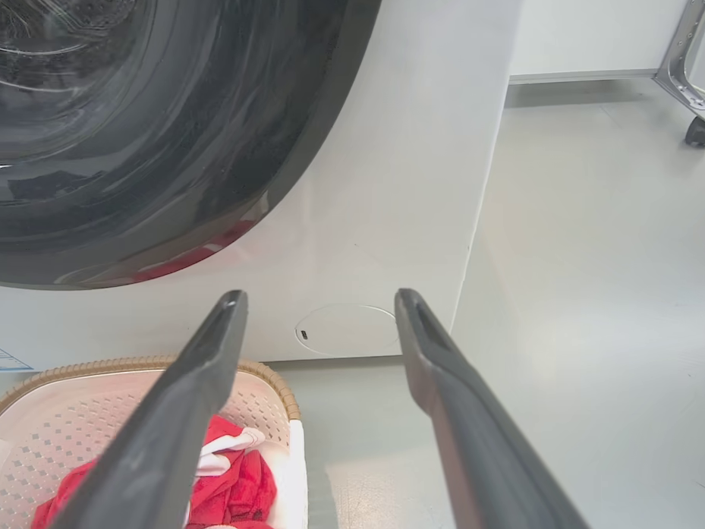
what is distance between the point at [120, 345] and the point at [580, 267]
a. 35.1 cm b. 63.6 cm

b

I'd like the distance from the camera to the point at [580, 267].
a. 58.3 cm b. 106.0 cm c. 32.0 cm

a

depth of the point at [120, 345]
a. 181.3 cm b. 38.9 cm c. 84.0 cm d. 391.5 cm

b

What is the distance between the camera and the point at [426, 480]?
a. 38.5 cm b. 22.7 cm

a

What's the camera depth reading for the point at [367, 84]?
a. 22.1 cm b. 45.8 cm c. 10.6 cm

a

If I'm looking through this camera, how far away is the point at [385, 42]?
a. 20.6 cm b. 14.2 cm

a

